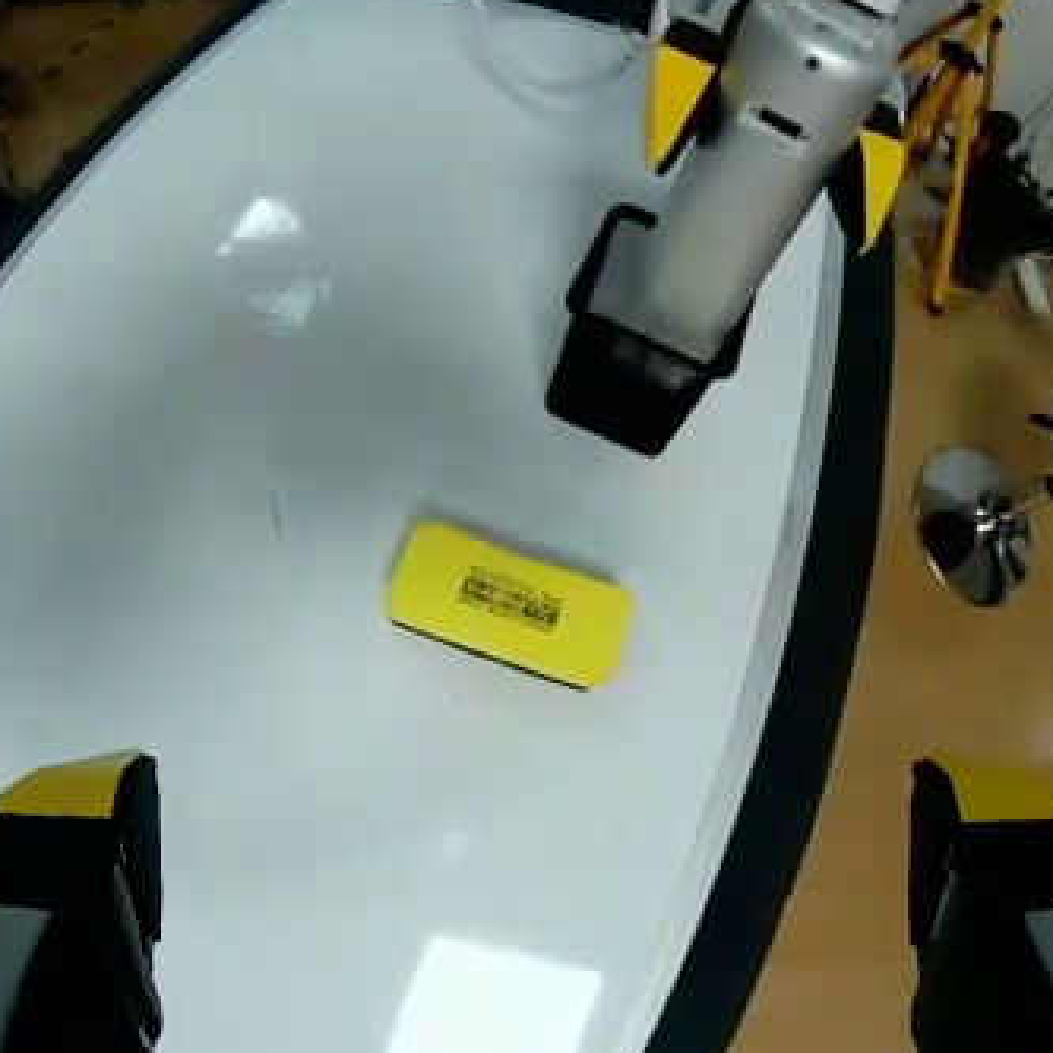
I'm wondering whether the yellow eraser at (472,592) is less wide than 100 millimeters.
=> Yes.
